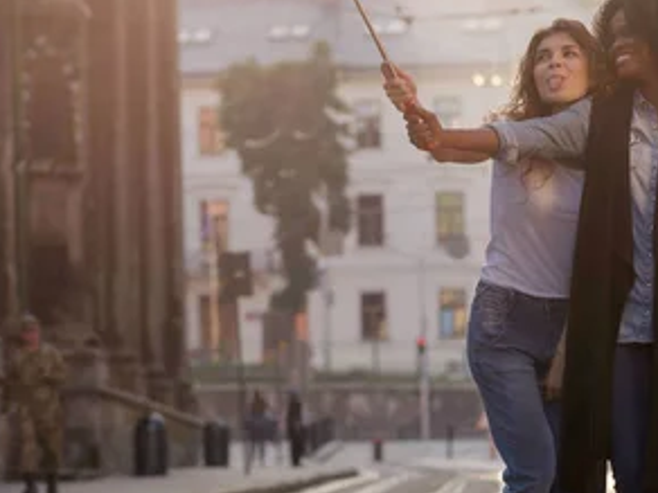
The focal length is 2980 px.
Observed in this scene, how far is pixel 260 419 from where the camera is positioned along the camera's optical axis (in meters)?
65.9

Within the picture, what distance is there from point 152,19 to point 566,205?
47.5 meters

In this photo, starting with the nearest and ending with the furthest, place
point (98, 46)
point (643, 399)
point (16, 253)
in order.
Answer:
1. point (643, 399)
2. point (16, 253)
3. point (98, 46)

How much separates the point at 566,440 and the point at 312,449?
6446cm

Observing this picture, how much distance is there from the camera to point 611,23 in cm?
822

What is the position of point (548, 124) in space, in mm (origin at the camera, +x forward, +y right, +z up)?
(8115, 599, 332)

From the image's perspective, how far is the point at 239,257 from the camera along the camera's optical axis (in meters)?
46.1

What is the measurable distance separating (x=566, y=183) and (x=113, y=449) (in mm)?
34700

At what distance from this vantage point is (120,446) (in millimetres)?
43044

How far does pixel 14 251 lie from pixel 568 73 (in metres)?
33.5

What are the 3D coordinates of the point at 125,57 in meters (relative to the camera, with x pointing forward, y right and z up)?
(52.67, -3.59, 3.34)

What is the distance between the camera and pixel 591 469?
805 centimetres

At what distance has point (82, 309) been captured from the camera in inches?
1796

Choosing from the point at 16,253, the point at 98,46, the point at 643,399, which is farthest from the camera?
the point at 98,46

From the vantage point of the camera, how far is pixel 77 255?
151 ft

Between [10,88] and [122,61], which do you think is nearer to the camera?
[10,88]

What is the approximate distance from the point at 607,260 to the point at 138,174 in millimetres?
46057

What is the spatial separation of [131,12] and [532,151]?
154ft

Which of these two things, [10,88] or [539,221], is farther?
[10,88]

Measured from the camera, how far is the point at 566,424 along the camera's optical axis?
798cm

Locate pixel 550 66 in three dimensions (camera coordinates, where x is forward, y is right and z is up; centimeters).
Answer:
(824, 61, 50)

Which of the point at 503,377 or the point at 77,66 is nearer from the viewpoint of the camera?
the point at 503,377

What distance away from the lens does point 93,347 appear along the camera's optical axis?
1704 inches
